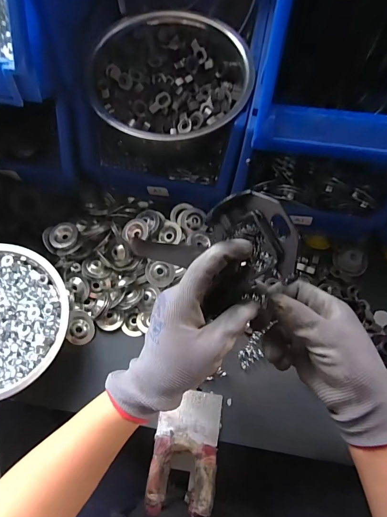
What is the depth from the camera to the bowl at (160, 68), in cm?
42.2
